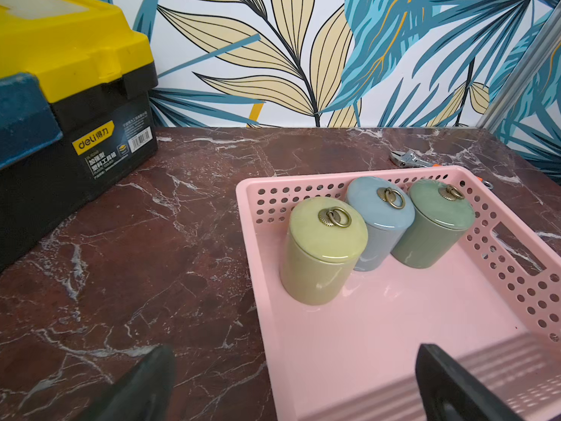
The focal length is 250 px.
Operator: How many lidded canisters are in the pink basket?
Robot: Three canisters
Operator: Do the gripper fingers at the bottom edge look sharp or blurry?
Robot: The gripper fingers look blurry.
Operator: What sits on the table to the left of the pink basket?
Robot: A black toolbox with a yellow top sits to the left of the basket.
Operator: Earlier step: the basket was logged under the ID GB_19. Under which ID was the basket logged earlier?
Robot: The basket was logged under the ID GB_19.
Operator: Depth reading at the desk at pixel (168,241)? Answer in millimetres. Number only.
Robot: 320
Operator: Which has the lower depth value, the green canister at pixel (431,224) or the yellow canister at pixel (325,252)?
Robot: yellow canister
